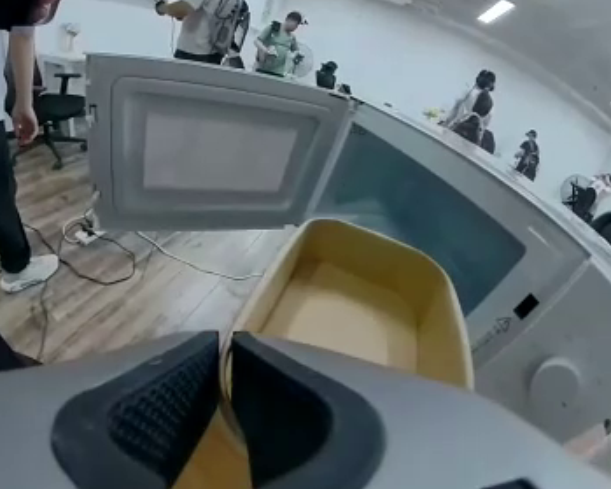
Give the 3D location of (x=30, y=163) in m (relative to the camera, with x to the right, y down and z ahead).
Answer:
(-2.089, -0.563, 1.273)

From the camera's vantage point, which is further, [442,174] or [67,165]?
[67,165]

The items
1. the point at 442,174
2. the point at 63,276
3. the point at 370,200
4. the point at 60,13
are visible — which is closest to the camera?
the point at 442,174

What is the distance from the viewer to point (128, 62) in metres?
0.19

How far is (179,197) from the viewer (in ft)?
1.13

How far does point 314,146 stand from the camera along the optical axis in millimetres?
393

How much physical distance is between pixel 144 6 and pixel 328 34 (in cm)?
385.9

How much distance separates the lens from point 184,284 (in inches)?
48.10

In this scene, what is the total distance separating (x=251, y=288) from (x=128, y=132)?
1.21m

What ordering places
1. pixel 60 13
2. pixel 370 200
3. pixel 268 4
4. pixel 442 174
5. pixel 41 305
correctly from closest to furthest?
pixel 442 174
pixel 370 200
pixel 41 305
pixel 60 13
pixel 268 4

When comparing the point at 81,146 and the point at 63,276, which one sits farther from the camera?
the point at 81,146

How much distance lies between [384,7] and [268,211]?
237.55 inches

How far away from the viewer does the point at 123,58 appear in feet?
0.60

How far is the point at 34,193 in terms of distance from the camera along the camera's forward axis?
44.33 inches

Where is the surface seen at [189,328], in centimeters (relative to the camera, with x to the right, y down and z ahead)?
(-48.4, 38.2, 107.2)

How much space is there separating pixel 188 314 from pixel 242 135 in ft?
3.35

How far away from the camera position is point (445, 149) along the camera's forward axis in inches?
10.80

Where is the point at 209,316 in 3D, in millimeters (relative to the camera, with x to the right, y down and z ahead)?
(-430, 344, 1165)

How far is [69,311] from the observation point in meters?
0.84

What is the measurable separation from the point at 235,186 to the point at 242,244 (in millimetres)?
1271

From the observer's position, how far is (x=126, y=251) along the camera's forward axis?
119.4cm

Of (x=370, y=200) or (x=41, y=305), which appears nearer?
(x=370, y=200)

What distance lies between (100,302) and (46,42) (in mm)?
2563
